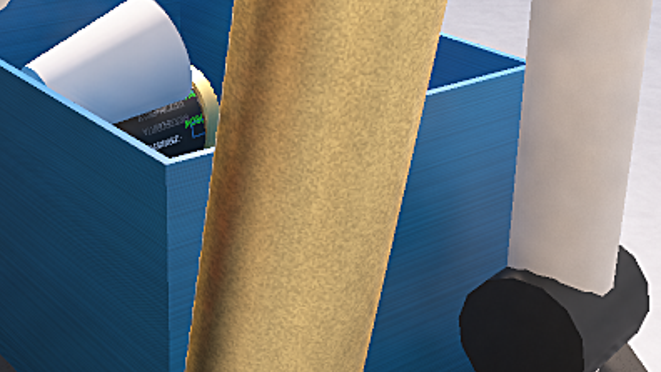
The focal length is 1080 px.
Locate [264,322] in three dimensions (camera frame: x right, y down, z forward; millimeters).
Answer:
(-16, 33, 260)

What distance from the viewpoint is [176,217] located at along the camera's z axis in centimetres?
50.1

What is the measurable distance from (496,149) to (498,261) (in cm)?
8.1

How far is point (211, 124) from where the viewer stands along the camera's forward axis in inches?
32.32

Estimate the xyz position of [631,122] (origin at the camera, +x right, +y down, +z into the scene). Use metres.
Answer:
(0.147, -0.031, 0.547)

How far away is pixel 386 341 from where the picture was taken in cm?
64.2

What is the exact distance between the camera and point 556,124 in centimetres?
54.0

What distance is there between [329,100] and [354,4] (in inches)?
0.86

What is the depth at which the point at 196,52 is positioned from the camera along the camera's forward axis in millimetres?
913

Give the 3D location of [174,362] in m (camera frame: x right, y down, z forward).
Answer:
(-0.078, 0.089, 0.533)

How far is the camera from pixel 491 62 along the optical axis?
668mm

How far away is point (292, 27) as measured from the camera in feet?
0.756

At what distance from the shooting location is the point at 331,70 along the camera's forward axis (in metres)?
0.233

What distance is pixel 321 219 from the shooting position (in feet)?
0.813
